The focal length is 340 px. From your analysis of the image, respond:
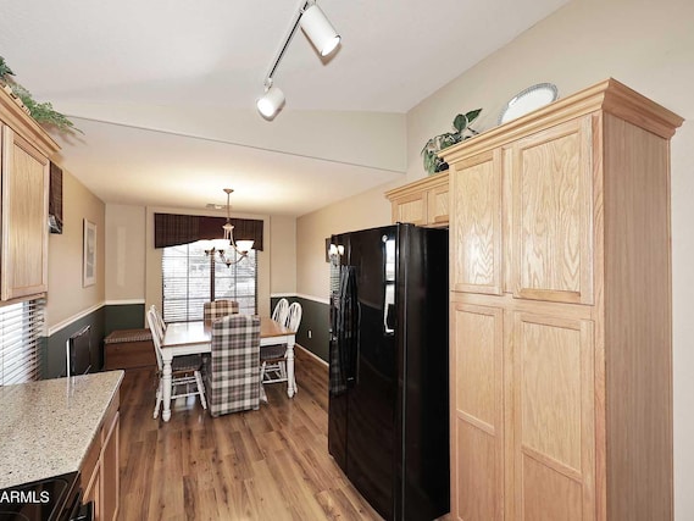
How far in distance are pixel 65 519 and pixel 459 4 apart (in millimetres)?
2658

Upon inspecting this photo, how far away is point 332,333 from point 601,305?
1.75 metres

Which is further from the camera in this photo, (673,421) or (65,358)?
(65,358)

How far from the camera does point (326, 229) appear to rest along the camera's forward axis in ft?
17.3

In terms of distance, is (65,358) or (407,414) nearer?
(407,414)

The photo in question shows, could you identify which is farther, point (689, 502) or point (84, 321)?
point (84, 321)

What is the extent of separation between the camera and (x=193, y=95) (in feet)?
7.59

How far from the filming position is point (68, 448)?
1.25 metres

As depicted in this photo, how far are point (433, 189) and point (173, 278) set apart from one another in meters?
4.94

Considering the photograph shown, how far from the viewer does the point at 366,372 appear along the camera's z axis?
2.20 meters

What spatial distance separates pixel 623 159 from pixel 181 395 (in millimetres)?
3886

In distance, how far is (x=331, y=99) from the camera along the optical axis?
2.71 m

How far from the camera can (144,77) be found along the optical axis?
2019 millimetres

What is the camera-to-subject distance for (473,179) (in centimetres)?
175

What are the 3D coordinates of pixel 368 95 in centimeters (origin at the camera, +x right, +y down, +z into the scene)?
(18, -133, 275)

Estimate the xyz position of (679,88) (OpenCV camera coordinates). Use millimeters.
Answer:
(1453, -749, 1471)

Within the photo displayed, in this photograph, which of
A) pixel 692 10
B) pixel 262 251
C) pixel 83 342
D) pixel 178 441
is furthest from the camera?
pixel 262 251

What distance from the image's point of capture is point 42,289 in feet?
5.77

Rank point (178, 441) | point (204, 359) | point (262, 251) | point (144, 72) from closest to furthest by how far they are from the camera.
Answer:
point (144, 72)
point (178, 441)
point (204, 359)
point (262, 251)

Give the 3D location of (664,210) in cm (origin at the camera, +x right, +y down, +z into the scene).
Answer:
(139, -22, 148)

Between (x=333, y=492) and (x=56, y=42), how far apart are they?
2.96 m

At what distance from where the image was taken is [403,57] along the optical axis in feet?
7.29

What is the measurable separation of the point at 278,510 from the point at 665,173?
2.74 meters
